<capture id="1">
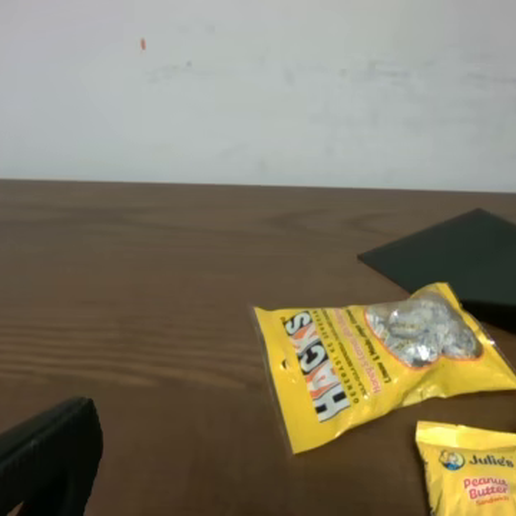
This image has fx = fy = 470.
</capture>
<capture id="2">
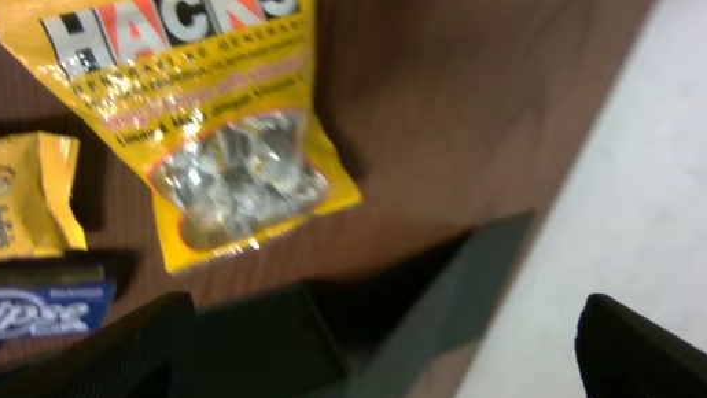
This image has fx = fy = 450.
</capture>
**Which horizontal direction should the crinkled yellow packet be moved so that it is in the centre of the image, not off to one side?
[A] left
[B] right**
[B] right

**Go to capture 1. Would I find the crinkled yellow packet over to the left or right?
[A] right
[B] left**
[A] right

